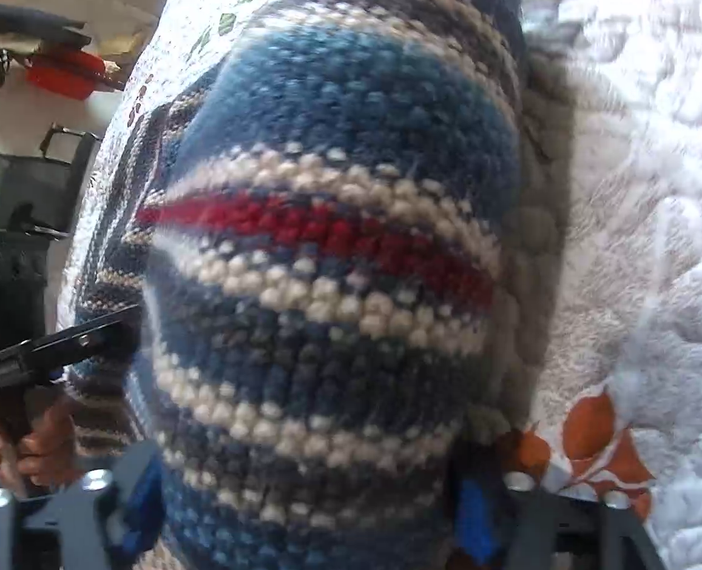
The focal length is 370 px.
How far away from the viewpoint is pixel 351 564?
0.063 meters

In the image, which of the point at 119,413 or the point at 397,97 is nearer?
the point at 397,97

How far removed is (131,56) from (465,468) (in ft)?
8.061

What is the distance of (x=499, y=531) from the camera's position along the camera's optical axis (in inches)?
2.49

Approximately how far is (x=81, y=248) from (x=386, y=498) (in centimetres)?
66.0

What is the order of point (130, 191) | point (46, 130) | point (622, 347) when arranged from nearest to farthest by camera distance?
point (622, 347) → point (130, 191) → point (46, 130)

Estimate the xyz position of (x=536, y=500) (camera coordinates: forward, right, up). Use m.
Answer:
(0.070, 0.046, -0.050)

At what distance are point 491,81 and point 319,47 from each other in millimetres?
37

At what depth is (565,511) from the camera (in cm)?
6.6

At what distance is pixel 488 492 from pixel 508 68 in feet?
0.330

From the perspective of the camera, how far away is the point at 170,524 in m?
0.068

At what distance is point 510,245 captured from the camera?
11.0 centimetres

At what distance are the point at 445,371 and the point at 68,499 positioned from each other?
8.9cm

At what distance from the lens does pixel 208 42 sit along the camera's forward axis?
0.352 meters

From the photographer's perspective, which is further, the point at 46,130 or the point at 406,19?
the point at 46,130

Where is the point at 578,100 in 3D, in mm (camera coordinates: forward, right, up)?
(97, 78, 63)

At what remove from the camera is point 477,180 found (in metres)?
0.067

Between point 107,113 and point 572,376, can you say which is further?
point 107,113

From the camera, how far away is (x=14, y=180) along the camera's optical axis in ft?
4.395

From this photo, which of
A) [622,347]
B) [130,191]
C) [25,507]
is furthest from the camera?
[130,191]

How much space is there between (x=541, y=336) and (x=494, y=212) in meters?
0.048

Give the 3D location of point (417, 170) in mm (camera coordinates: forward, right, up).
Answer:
(59, 11, 19)

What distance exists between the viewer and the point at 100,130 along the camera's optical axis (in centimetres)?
163.5
